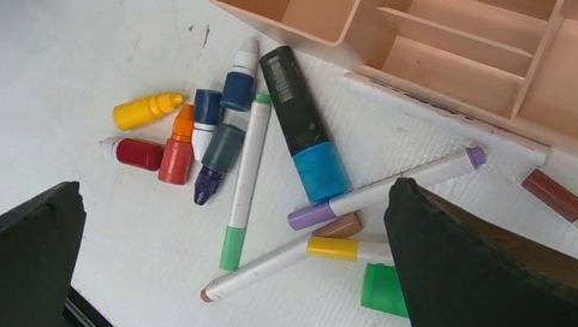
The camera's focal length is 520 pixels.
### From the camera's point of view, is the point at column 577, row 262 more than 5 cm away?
yes

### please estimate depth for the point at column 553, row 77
28.4 cm

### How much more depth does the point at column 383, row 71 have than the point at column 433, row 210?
20.2 cm

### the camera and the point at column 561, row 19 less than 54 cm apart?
yes

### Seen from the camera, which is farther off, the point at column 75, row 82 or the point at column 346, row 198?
the point at column 75, row 82

